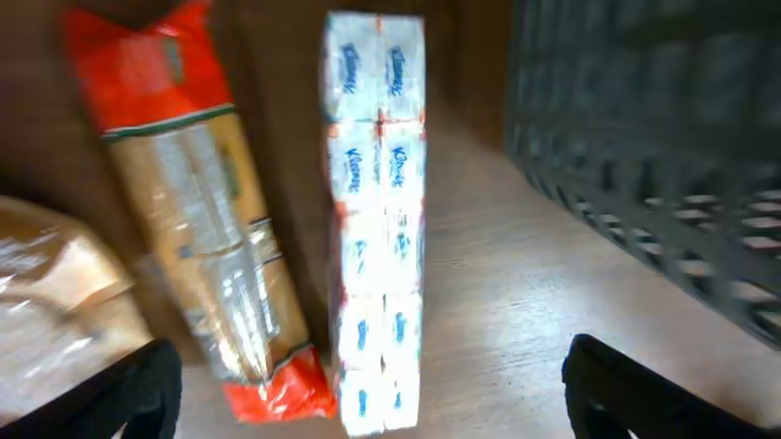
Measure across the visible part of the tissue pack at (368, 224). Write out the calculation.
Physical span: about 5.6 cm
Edges: (334, 224), (424, 224)
Span in the image = 424 - 334 = 90 px
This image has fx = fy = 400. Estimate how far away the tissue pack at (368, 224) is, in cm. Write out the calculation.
Distance from the camera = focal length * physical span / span in the image = 400 * 5.6 / 90 = 24.9 cm
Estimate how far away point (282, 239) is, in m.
0.301
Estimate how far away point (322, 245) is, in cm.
30.9
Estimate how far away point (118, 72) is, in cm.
21.4
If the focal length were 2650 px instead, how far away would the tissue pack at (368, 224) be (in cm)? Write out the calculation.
Distance from the camera = focal length * physical span / span in the image = 2650 * 5.6 / 90 = 164.9 cm
